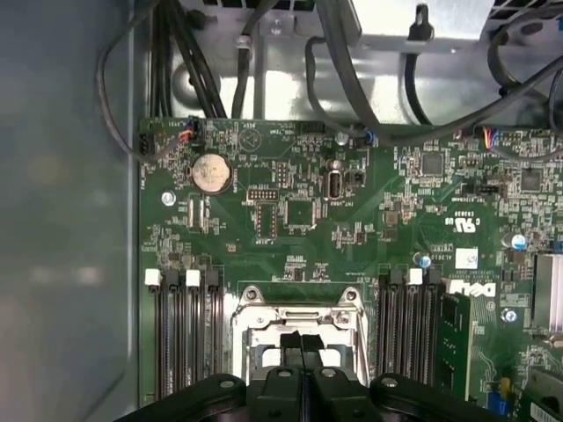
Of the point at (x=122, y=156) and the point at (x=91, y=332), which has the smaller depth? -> point at (x=91, y=332)
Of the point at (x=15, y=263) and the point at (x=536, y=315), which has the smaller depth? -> point at (x=15, y=263)
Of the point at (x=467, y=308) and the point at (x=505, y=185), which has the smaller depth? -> point at (x=467, y=308)
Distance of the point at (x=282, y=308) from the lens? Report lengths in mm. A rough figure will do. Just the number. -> 194
